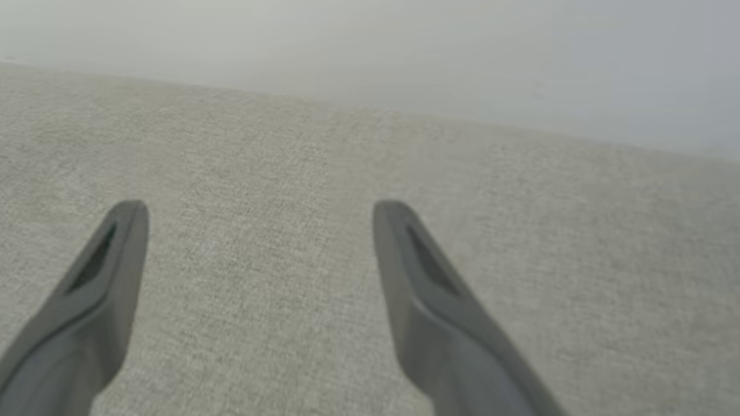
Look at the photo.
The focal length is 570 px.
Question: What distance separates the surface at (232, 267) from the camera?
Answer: Around 21.3cm.

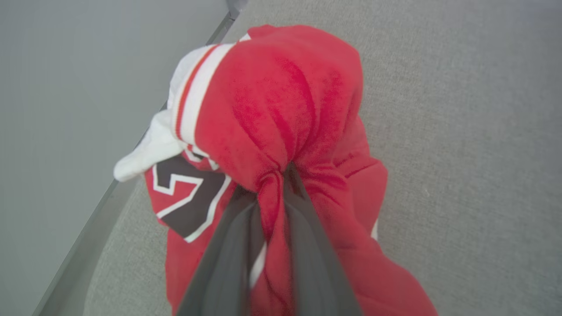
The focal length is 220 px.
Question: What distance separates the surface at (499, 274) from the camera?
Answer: Around 12.9cm.

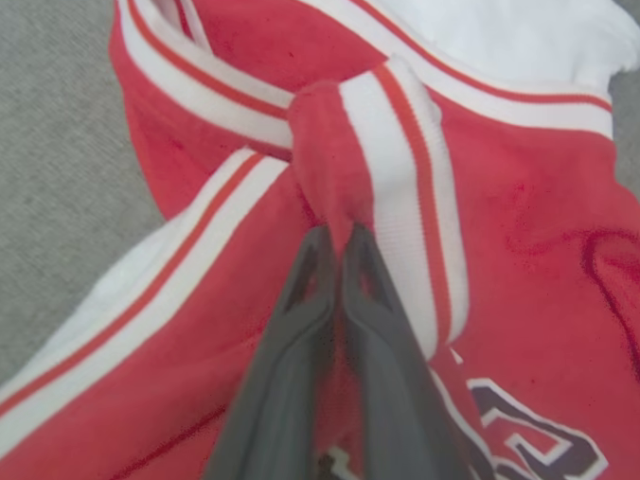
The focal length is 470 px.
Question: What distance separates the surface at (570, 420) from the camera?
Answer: Around 12.9cm.

